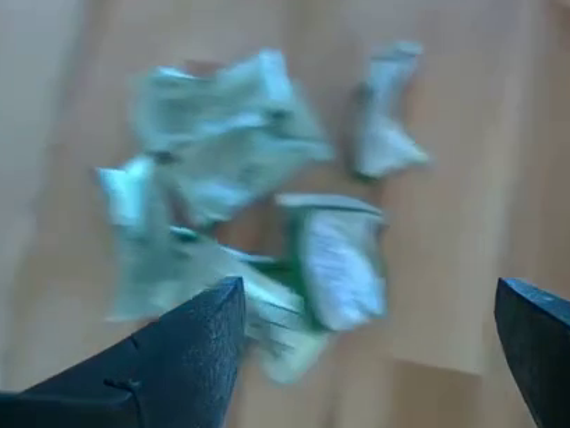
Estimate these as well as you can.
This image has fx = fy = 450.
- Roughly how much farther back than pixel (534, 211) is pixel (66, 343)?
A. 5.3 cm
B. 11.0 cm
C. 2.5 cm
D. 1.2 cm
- C.
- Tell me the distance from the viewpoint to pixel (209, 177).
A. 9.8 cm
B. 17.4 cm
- B.
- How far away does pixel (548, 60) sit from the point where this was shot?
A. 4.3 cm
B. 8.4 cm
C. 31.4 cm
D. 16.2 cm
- D.
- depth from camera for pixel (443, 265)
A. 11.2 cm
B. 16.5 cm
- B.
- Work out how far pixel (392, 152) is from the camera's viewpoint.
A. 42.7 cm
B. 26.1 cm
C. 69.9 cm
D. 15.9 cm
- D.
